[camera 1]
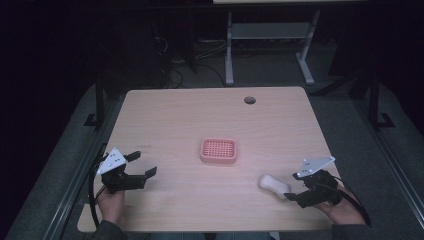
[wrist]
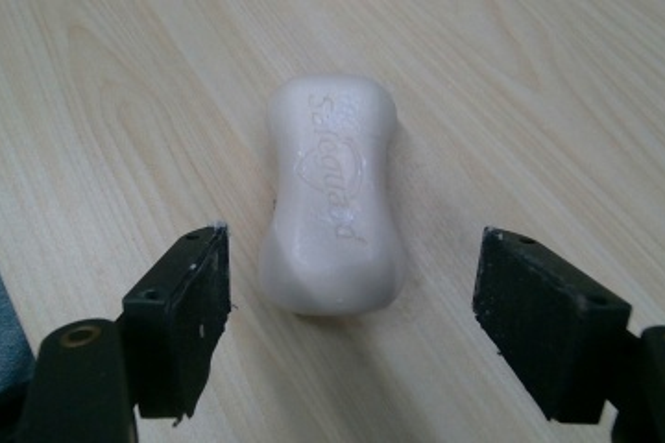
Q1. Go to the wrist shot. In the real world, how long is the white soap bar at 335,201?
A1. 8.7 centimetres

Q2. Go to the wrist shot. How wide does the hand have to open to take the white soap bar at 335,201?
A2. 3.9 centimetres

